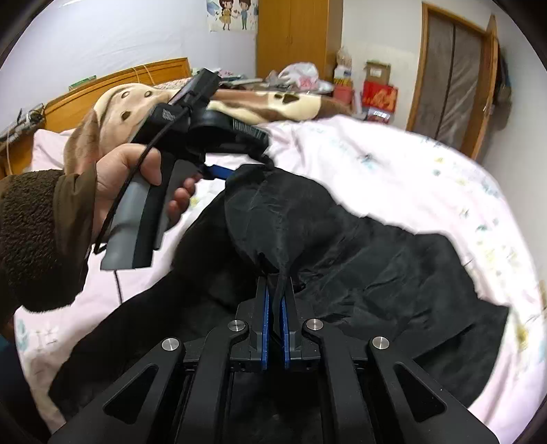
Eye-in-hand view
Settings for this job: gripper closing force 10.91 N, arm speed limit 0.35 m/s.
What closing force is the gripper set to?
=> 10.91 N
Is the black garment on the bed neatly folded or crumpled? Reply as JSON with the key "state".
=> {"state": "crumpled"}
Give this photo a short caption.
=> Black clothing heaped on a patterned bed
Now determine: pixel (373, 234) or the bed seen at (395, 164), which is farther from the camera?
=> The bed seen at (395, 164).
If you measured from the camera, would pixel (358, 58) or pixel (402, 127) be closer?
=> Pixel (358, 58).
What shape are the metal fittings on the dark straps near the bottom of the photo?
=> They are small and round.
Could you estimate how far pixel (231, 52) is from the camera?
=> 5.1 ft.
